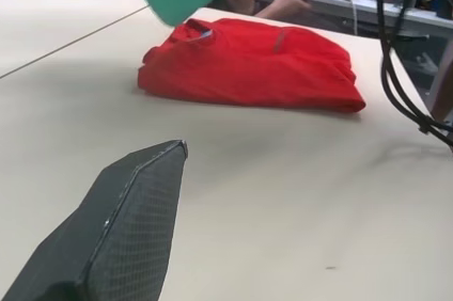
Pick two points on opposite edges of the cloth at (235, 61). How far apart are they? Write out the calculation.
Physical size ≈ 22.5 cm
Endpoints: (146, 55), (351, 70)
Size in the image = sqrt((351 - 146)^2 + (70 - 55)^2) = 206 px
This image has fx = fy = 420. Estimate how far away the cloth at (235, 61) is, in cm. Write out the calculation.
Depth = focal length * physical size / size in the image = 420 * 22.5 / 206 = 45.9 cm
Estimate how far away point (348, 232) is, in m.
0.243
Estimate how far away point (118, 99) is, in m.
0.355
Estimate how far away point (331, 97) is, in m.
0.396
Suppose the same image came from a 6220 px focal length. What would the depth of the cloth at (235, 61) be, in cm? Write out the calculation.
Depth = focal length * physical size / size in the image = 6220 * 22.5 / 206 = 679.4 cm
